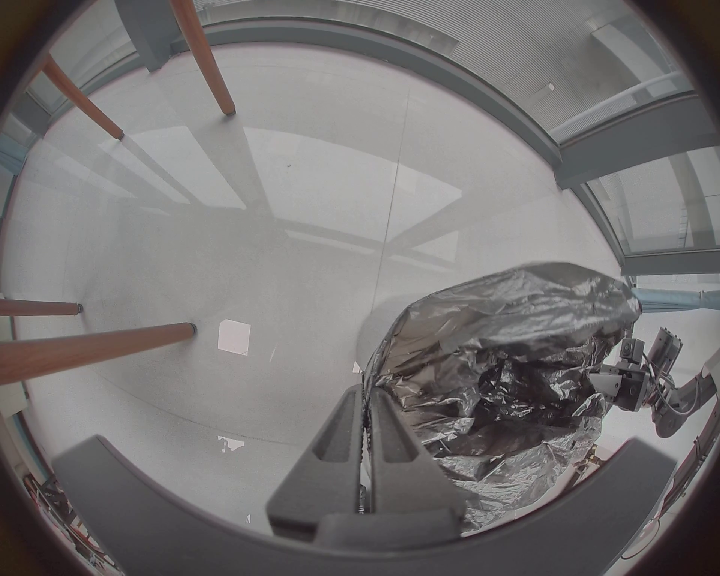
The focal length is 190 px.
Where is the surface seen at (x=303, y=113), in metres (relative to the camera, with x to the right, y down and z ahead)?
(-0.106, -0.319, 0.274)

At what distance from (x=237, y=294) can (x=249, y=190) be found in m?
0.17

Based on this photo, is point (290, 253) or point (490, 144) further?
point (490, 144)

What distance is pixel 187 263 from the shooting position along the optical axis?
0.24 meters

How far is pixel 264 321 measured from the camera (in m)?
0.28

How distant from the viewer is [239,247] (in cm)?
26.4

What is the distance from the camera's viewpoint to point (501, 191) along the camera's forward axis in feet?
1.24

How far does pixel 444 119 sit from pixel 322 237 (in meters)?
0.41

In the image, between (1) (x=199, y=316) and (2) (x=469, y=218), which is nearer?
(1) (x=199, y=316)

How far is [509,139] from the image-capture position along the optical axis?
0.40 metres

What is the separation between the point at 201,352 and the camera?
0.830 feet

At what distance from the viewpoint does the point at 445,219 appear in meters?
0.34

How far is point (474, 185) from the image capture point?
356mm

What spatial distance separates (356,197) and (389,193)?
58mm

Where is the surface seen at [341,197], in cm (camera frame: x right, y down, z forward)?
(-3.1, -14.4, 29.4)

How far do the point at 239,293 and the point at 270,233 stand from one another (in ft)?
0.34

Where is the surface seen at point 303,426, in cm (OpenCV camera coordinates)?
(-10.0, 24.4, 29.0)

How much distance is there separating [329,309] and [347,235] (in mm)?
118

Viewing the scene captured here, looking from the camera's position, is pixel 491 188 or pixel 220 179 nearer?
pixel 220 179

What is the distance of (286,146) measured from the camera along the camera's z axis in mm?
271

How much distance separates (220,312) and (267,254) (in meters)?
0.12
